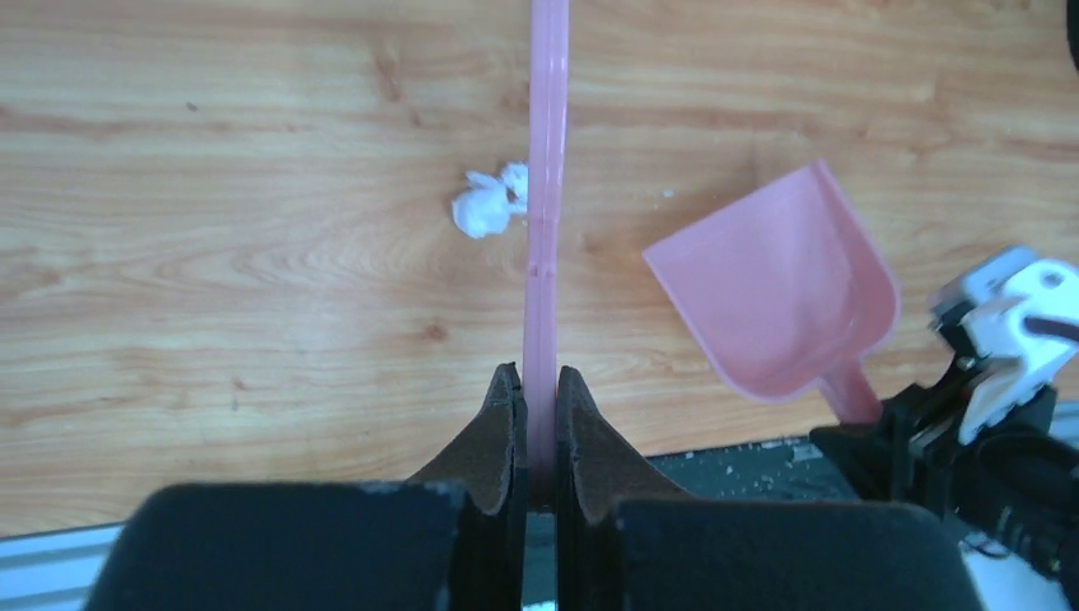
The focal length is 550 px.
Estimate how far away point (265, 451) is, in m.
0.372
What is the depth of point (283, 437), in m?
0.374
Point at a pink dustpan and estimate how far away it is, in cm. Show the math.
Pixel: (776, 279)
Edge pixels: (712, 365), (882, 260)
Size in pixels = √((882 - 712)² + (365 - 260)²) = 200 px
True size ≈ 13.3 cm
Depth = focal length · true size / size in pixels = 550 · 13.3 / 200 = 36.6 cm
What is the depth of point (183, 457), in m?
0.359
